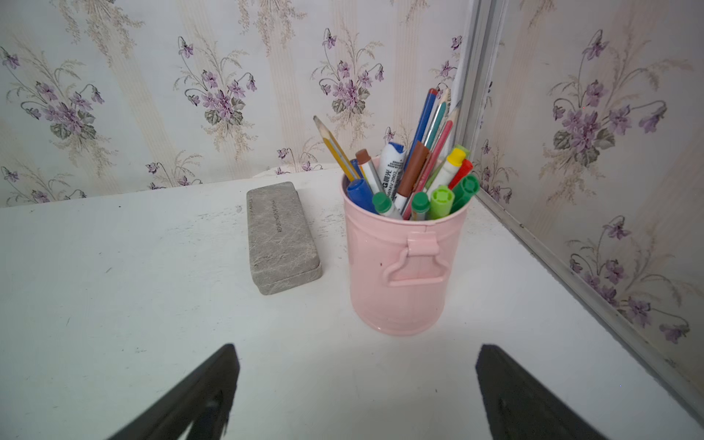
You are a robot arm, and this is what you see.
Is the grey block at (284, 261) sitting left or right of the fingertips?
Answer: left
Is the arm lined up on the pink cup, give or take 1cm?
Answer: no
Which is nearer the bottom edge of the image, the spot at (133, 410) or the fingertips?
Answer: the spot at (133, 410)
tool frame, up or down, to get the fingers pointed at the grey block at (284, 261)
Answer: down
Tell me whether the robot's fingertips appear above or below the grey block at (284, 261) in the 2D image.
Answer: below
